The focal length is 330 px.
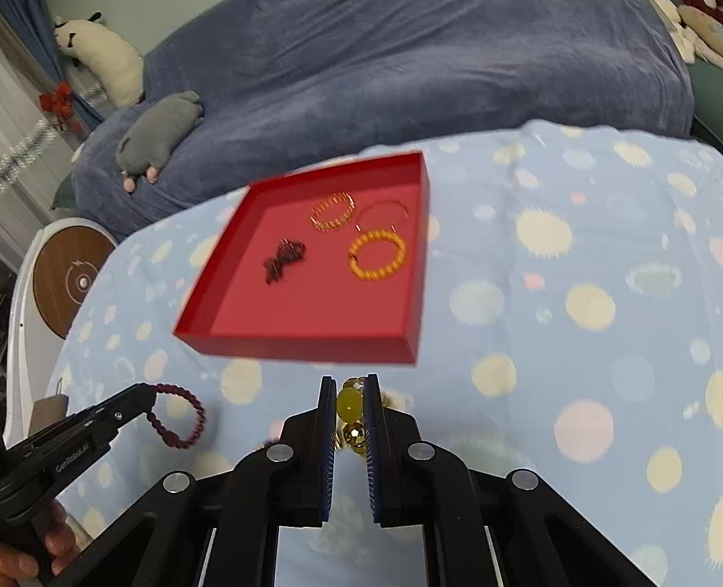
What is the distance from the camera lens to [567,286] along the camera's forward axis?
0.254m

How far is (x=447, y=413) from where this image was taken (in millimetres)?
229

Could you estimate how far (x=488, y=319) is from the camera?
10.34 inches

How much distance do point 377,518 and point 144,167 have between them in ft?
4.300

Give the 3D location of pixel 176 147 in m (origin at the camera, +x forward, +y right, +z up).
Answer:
(1.046, -0.695, 0.564)

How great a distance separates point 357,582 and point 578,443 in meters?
0.182

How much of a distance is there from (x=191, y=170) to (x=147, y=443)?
0.925 m

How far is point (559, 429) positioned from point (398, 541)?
0.445ft

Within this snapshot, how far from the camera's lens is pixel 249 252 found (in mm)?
420

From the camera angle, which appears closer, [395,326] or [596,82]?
[395,326]

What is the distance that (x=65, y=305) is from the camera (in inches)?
33.20

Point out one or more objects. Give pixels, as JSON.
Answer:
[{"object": "yellow bead bracelet", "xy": [350, 406]}]

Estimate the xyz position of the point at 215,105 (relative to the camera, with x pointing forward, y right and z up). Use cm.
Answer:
(117.0, -60.9, 80.5)

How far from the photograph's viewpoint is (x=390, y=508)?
6.5 centimetres

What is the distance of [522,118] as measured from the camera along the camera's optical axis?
724mm

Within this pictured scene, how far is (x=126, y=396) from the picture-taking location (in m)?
0.177

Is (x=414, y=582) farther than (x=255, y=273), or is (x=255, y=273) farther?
(x=255, y=273)

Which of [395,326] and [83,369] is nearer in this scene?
[395,326]
